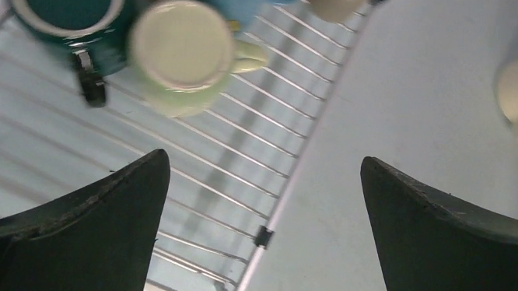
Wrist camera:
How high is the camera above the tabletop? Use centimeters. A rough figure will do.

The camera is at 38 cm.

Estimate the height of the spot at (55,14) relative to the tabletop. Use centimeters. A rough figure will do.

Its height is 13 cm.

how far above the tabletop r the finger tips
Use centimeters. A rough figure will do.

I'd estimate 24 cm.

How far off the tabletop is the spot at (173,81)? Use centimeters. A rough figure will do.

Its height is 13 cm.

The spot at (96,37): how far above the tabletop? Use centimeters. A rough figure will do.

It's 13 cm up.

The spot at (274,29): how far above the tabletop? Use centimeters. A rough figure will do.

Its height is 0 cm.

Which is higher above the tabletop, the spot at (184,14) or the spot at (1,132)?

The spot at (184,14) is higher.

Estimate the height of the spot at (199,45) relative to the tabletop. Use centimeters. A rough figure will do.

Its height is 13 cm.

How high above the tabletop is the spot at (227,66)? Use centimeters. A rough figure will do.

Its height is 13 cm.

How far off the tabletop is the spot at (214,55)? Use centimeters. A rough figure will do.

It's 13 cm up.

